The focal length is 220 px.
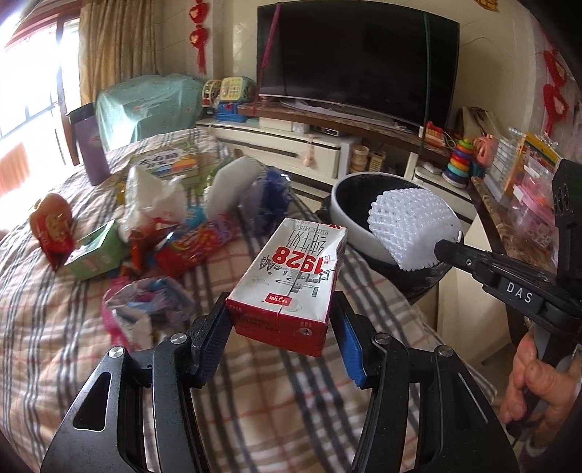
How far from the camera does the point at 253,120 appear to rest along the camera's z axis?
136.4 cm

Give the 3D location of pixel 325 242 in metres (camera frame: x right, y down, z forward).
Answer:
(0.026, 0.001, 0.129)

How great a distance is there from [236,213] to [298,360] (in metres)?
0.169

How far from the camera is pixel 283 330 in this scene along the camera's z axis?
9.6 cm

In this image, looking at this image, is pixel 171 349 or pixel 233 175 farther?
pixel 233 175

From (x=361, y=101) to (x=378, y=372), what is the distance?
52.67 inches

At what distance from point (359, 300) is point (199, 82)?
6.592ft

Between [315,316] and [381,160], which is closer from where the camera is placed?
[315,316]

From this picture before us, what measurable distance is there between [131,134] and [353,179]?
164.4 cm

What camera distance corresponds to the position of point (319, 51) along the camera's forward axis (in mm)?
961

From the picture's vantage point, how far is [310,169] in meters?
1.237

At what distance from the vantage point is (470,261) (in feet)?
0.406

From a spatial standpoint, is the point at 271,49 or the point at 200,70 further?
the point at 200,70

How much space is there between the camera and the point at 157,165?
1.215ft

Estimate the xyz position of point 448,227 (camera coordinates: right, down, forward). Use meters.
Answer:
(0.142, -0.010, 0.151)

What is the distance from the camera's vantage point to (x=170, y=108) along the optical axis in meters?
1.349

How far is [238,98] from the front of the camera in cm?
133.2
